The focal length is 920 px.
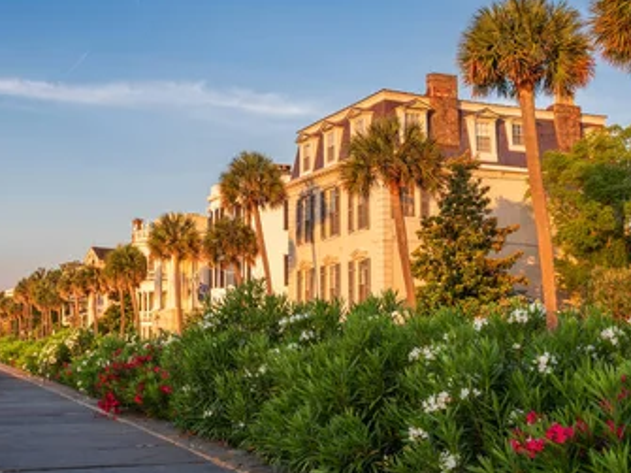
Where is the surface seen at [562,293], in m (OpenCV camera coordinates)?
(12.31, 2.83, 47.17)

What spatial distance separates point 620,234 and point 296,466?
3955cm

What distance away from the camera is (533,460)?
574cm

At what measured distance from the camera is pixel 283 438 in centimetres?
881

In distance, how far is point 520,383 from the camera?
681cm

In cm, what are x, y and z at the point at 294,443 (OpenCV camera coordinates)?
(-20, 193, 855)

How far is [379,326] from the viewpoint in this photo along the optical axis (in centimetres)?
933

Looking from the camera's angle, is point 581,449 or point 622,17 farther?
point 622,17

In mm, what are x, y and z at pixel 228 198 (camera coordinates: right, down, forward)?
(-5286, -2289, 55510)

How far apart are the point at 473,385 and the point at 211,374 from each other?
599 centimetres

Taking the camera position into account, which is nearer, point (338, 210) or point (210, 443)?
point (210, 443)

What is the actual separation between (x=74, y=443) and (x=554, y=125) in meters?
45.3

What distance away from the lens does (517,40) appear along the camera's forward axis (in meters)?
32.5

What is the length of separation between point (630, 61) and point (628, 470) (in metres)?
24.7

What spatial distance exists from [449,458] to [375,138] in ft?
115

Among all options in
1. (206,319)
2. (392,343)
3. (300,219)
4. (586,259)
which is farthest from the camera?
(300,219)

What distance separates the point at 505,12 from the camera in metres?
33.2

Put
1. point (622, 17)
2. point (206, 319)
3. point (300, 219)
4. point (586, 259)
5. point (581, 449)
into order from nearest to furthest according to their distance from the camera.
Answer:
point (581, 449)
point (206, 319)
point (622, 17)
point (586, 259)
point (300, 219)

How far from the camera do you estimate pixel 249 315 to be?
515 inches

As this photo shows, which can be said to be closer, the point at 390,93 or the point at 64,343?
the point at 64,343

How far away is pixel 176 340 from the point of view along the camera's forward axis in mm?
15042

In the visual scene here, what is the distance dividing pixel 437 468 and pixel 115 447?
5.54 metres

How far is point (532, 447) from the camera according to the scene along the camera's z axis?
224 inches
